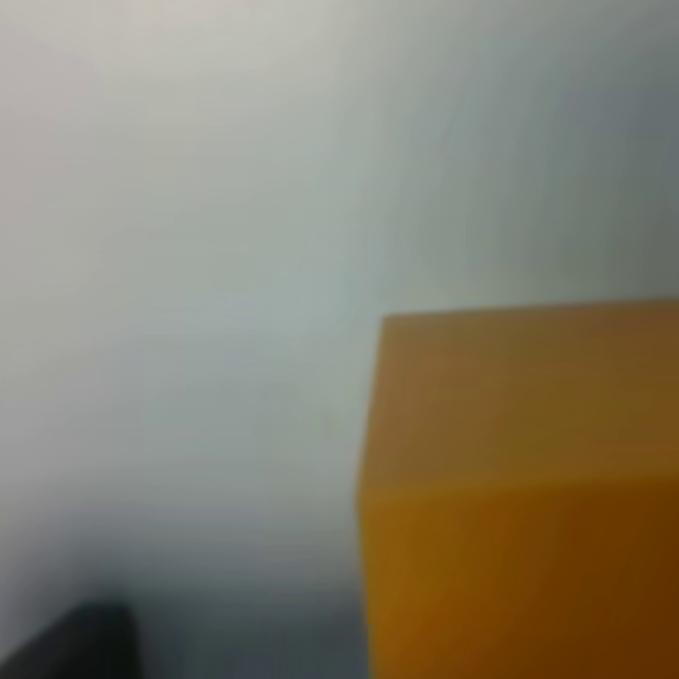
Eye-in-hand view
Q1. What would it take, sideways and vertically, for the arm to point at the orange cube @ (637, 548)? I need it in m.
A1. 0.009 meters to the right, 0.027 meters up

